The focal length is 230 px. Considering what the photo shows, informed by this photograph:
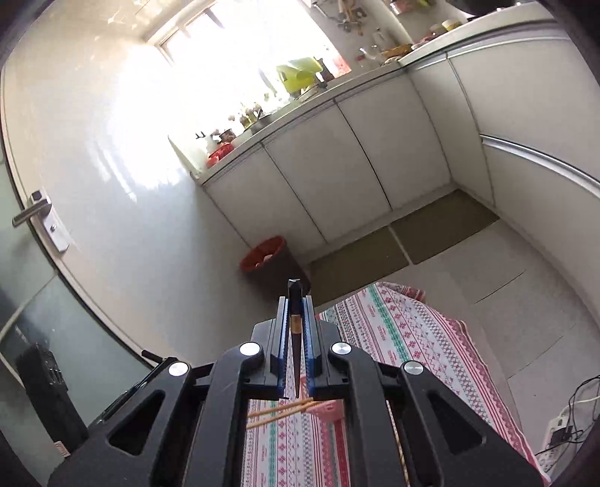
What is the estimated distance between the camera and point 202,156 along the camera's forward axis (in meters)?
1.230

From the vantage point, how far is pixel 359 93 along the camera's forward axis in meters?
0.861

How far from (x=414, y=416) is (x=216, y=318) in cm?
91.5

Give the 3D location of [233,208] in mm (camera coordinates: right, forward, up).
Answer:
(-339, 1218, 213)

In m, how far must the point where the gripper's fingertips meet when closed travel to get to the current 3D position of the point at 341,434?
0.369

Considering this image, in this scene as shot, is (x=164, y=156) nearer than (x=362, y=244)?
Yes

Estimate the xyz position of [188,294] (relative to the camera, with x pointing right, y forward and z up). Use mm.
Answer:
(-402, 789, -174)

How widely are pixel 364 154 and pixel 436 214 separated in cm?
48.7

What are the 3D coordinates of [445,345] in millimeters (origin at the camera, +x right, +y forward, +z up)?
(283, 341, -186)

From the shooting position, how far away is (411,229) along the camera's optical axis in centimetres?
108.1

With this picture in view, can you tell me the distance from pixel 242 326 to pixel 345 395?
985 millimetres

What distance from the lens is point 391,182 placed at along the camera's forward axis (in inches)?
42.44

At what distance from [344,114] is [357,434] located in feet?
3.679

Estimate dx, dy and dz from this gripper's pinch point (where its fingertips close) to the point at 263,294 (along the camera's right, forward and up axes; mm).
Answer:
(-181, 1110, -219)

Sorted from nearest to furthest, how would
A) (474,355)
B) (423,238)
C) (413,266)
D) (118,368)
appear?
(474,355) < (118,368) < (413,266) < (423,238)

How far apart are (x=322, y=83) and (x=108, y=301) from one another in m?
1.515

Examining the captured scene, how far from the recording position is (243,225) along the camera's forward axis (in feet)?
4.162

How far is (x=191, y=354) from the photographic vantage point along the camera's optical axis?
2.189 feet

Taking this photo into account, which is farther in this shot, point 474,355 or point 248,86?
point 248,86

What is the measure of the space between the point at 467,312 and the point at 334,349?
0.765 meters

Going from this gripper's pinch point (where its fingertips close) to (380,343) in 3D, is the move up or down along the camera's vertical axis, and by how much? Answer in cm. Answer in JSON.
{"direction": "down", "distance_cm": 16.9}

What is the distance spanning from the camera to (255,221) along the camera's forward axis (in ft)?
4.100

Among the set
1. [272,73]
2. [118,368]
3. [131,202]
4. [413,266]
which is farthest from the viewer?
[272,73]

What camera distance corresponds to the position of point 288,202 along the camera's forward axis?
1177 millimetres

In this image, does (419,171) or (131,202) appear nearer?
(131,202)

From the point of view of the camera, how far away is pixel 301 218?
122.5 cm

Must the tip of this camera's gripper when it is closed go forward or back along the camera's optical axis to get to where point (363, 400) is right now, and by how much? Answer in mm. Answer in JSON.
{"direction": "back", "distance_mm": 76}
